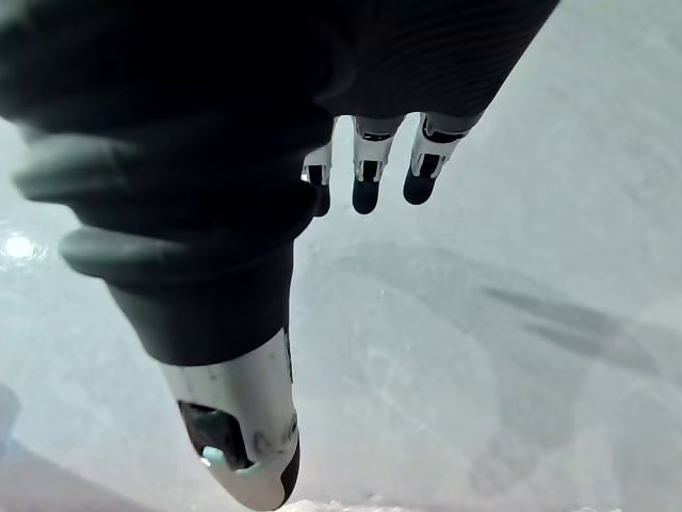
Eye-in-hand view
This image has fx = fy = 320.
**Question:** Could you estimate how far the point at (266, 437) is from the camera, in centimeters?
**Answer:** 7.2 cm

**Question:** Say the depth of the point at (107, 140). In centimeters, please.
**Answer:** 4.0 cm

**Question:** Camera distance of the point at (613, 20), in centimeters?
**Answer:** 28.9 cm

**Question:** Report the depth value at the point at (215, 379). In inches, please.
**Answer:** 2.4 in

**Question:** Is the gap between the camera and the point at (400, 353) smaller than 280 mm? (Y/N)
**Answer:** Y

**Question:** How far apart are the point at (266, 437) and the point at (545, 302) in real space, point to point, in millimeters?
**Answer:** 210 mm

